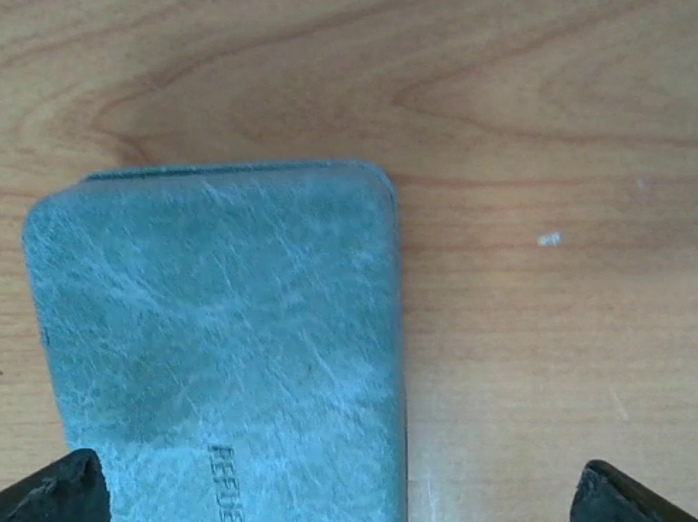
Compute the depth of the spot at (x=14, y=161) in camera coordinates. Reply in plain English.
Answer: The distance between the camera and the spot at (x=14, y=161) comes out to 5.0 inches.
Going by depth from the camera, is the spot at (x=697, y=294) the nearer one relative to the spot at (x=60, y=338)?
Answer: no
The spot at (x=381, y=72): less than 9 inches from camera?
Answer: yes
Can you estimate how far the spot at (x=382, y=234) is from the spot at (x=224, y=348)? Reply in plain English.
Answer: A straight line from the spot at (x=224, y=348) to the spot at (x=382, y=234) would be 1.3 inches long.
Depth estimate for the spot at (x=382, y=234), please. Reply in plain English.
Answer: The estimated depth of the spot at (x=382, y=234) from the camera is 3.5 inches.
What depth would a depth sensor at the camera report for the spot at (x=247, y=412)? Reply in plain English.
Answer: From the viewpoint of this photo, the spot at (x=247, y=412) is 3.9 inches away.
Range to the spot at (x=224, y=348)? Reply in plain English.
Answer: From the lens, the spot at (x=224, y=348) is about 3.7 inches away.
